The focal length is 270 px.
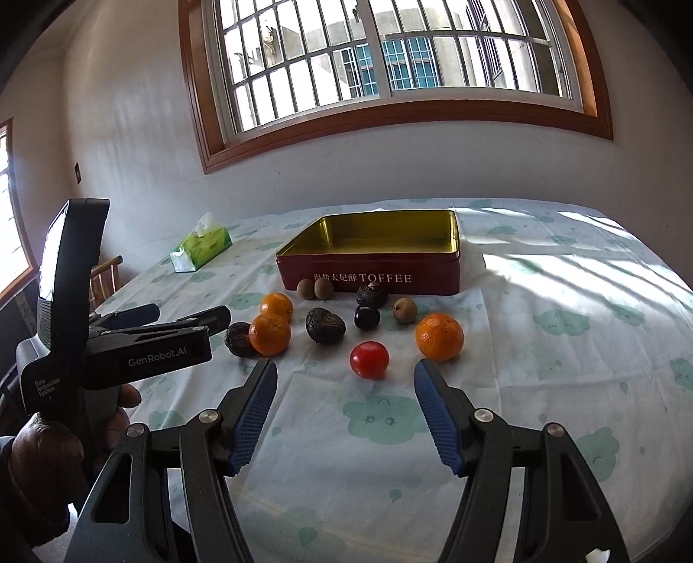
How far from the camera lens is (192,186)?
3.298ft

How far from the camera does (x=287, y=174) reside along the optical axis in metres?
0.85

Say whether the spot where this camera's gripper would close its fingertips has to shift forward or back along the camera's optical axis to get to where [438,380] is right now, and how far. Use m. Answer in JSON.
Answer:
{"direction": "back", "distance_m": 0.034}

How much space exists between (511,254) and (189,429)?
1.357 feet

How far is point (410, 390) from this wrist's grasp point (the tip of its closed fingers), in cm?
8.7

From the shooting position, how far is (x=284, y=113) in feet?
3.06

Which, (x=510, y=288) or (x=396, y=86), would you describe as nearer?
(x=510, y=288)

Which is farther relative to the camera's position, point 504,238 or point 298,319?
point 504,238

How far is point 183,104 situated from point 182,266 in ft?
2.88

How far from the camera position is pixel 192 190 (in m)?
1.02

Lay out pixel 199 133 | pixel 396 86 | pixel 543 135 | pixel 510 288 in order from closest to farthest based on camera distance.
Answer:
1. pixel 510 288
2. pixel 543 135
3. pixel 396 86
4. pixel 199 133

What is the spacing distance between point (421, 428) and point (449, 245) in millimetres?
311

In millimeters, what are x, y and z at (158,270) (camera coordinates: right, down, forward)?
(-519, -69, 610)

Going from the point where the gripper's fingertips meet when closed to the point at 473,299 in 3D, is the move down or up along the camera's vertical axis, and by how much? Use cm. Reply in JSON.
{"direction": "up", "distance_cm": 3.2}

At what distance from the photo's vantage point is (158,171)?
3.328 ft

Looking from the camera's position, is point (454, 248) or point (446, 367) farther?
point (454, 248)

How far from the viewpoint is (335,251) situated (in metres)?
0.45

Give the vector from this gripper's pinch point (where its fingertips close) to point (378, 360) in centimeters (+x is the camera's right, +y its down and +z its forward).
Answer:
(2.5, 1.3, 7.0)

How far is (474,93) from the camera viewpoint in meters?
0.59

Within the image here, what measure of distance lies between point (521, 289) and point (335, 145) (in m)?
0.72

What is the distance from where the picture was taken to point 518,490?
0.10 metres

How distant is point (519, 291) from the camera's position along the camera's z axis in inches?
10.33

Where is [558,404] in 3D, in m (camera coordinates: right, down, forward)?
(0.159, 0.082, 0.139)

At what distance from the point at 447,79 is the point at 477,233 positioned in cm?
73.6

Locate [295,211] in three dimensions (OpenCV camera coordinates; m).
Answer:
(-0.147, -0.250, 0.765)

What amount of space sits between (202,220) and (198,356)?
1.701 feet

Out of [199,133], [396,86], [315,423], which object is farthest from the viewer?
[199,133]
